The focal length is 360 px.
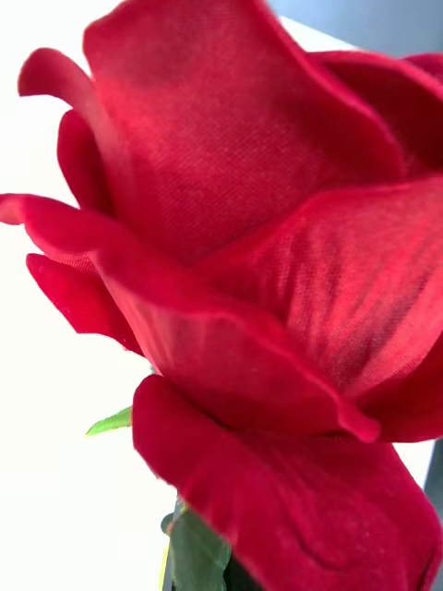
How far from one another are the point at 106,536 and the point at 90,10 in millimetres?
422

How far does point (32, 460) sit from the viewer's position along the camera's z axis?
28.8cm

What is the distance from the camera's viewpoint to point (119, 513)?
316 mm

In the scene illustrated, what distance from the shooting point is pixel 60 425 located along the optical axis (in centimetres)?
29.2

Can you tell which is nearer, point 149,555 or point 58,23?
point 58,23

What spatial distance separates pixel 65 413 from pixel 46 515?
0.089 m

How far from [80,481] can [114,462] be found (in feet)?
0.101

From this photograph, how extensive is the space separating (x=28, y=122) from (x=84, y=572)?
370 mm

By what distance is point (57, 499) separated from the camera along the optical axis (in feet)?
0.977

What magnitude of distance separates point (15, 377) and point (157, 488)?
0.158 meters

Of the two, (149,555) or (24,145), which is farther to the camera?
(149,555)

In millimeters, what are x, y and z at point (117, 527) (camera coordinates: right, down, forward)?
(-87, 204, 317)

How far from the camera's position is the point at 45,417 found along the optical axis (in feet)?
0.943

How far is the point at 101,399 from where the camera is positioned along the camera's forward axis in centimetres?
30.0

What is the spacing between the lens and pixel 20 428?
0.926 ft

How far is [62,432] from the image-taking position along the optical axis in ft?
0.960

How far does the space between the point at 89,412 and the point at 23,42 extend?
0.279m

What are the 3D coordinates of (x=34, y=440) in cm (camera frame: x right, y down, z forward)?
(-14.5, 11.4, 28.7)

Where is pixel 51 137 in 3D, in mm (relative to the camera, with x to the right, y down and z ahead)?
(-122, -117, 265)

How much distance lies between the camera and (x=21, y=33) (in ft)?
0.823
